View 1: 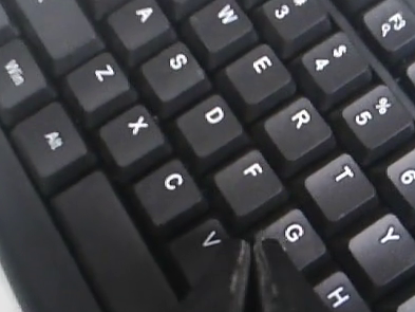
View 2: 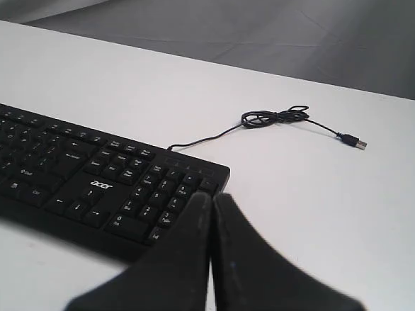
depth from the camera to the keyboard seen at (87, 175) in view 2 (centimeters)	35.3
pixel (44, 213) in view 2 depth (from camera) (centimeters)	31.3
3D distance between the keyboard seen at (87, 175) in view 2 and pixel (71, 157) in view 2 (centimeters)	3.4
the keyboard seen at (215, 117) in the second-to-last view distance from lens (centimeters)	14.0
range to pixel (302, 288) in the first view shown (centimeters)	9.0
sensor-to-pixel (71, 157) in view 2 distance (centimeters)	37.2
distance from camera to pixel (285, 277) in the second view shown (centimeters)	6.7
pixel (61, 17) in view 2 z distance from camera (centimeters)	112.5
